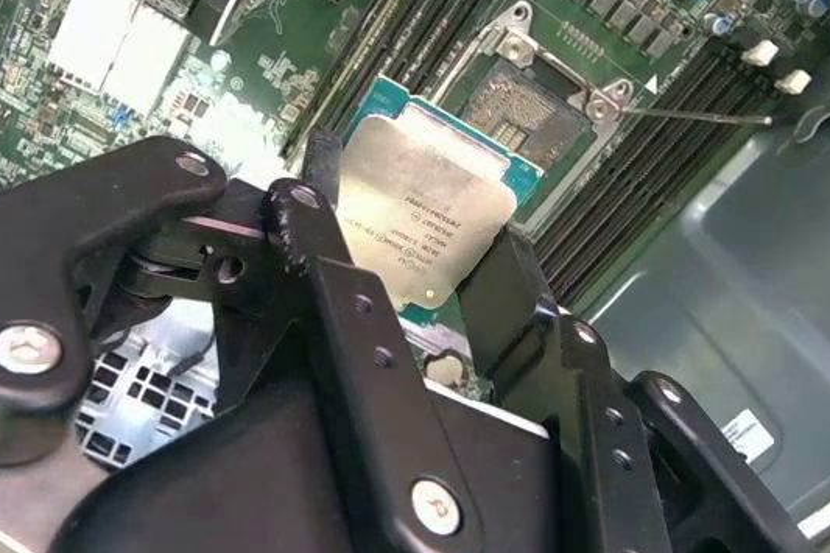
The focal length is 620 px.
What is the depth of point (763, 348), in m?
0.220
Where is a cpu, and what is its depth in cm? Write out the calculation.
Position in the image: (424, 220)
Edges: (339, 161), (487, 248)
Size in the image = sqrt((487 - 339)**2 + (248 - 161)**2) = 172 px
Actual size ~ 4.1 cm
Distance from the camera = focal length * actual size / size in the image = 620 * 4.1 / 172 = 14.8 cm
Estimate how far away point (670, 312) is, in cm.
26.8
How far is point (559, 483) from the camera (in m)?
0.084
